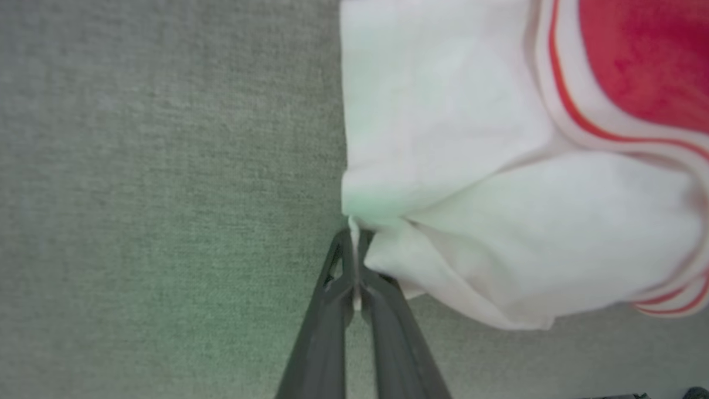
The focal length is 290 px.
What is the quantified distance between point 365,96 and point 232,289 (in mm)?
75

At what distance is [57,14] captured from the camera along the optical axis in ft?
0.23

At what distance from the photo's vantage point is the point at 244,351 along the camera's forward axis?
0.345 feet

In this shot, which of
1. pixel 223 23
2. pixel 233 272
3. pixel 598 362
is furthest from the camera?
pixel 598 362

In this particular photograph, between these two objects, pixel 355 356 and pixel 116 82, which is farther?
pixel 355 356

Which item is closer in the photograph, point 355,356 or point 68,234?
point 68,234

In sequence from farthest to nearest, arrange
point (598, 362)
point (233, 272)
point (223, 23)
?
point (598, 362), point (233, 272), point (223, 23)

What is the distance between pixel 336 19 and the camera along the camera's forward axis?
2.98 inches

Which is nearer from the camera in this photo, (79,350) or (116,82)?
(116,82)

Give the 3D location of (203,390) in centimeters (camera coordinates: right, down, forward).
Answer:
(-5.8, 7.3, 10.9)

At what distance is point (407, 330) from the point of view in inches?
2.50

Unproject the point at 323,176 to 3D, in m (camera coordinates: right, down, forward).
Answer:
(-0.009, -0.007, 0.087)

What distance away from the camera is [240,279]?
96 mm

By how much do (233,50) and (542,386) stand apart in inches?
7.24

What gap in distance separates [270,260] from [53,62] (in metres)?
0.08

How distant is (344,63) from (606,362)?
0.18m

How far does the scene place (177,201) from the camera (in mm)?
86

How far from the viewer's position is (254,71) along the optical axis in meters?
0.08

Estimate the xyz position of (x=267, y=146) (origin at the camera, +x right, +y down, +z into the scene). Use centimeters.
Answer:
(-2.5, -1.5, 8.3)

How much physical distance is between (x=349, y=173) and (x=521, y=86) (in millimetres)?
58

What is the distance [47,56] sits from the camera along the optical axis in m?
0.07

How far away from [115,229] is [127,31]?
5.7cm

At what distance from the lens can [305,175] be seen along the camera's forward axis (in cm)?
8.7
